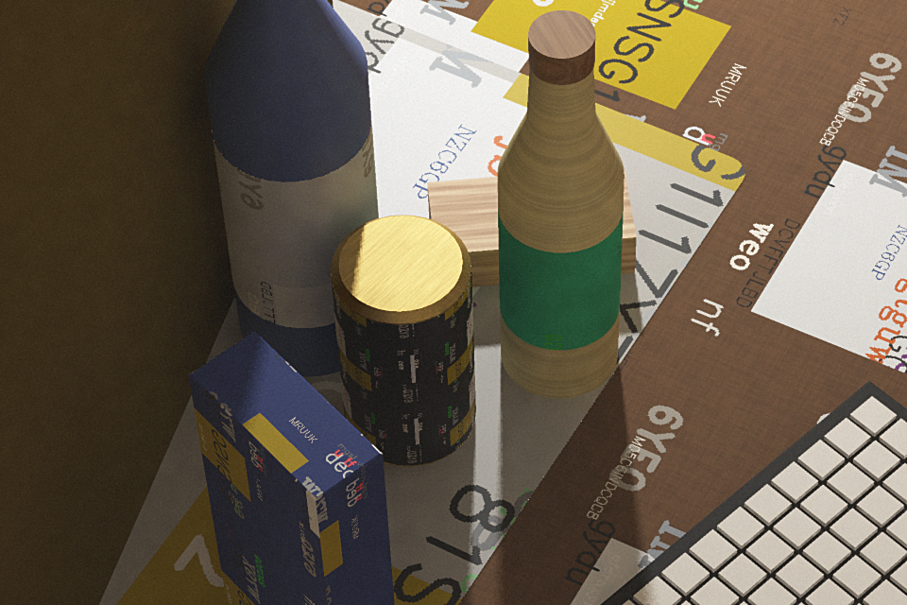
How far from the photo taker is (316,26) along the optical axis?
1.221 meters

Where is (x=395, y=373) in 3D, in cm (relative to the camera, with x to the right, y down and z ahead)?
(-2.7, 3.4, 128.1)

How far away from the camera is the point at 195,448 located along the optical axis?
4.444 ft

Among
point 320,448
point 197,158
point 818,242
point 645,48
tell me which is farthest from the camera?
point 645,48

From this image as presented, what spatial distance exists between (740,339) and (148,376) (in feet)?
1.007

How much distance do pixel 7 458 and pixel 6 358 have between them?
1.94 inches

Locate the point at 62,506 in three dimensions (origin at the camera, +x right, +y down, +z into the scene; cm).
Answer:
(-17.5, 9.1, 121.6)

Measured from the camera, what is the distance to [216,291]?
138.1 centimetres

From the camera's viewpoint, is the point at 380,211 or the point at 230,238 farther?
the point at 380,211

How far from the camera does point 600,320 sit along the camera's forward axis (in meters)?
1.330

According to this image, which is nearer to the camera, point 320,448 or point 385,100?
point 320,448

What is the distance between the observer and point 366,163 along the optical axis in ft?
4.226

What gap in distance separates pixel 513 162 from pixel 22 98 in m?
0.279

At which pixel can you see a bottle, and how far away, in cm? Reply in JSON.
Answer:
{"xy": [560, 222], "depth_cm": 126.1}

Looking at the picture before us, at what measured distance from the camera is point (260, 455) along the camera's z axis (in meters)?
1.141

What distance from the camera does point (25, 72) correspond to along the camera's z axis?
106.2cm

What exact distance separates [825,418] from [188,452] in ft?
1.039

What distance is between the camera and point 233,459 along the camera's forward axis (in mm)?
1173
